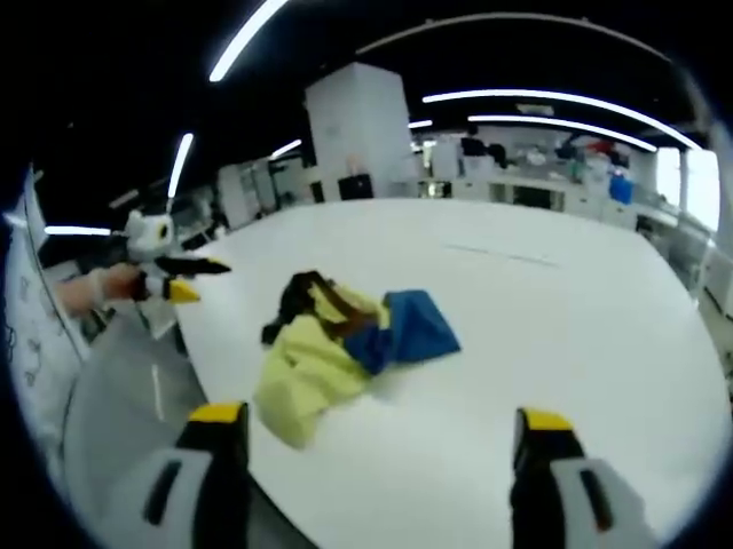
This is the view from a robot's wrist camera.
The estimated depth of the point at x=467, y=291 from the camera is 379 millimeters.
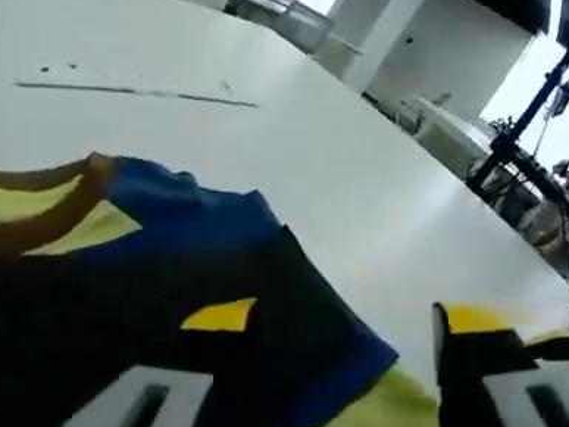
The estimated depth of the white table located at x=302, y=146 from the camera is 346 millimeters.
